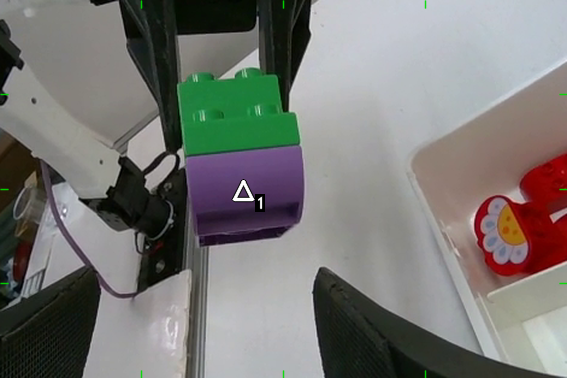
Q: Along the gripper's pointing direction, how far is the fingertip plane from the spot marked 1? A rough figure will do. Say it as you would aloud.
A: seven millimetres
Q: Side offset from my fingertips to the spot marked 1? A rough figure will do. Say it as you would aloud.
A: eleven millimetres to the right
